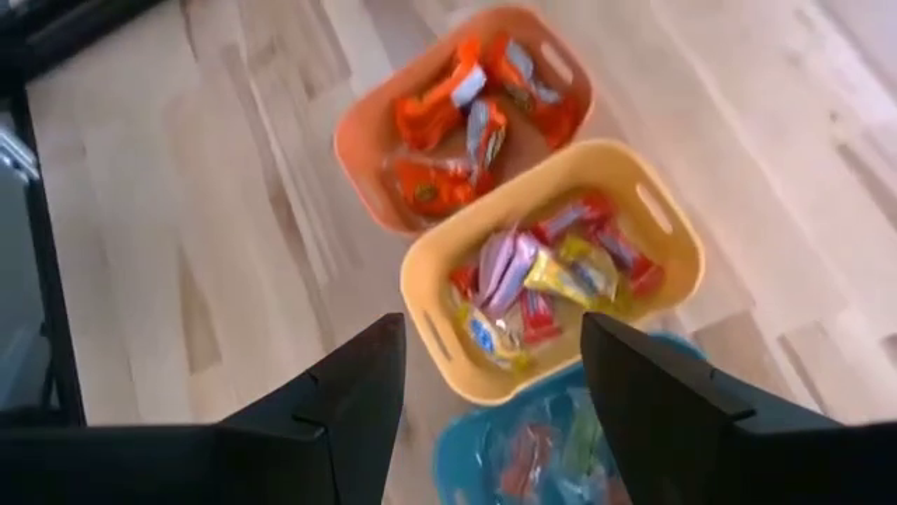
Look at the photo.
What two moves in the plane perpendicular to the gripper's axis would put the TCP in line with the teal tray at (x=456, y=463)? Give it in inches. Left 0.4 inches; down 5.8 inches.
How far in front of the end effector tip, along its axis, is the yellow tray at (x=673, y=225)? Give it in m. Roughly 0.147 meters.
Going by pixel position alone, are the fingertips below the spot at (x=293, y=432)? No.
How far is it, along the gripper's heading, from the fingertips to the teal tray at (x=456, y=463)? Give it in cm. Roughly 10.6 centimeters.
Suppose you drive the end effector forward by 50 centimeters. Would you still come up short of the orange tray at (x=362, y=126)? No.
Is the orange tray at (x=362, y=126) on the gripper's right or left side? Left.
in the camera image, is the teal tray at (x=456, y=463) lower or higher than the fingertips Lower.
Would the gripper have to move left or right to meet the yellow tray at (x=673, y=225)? Right.
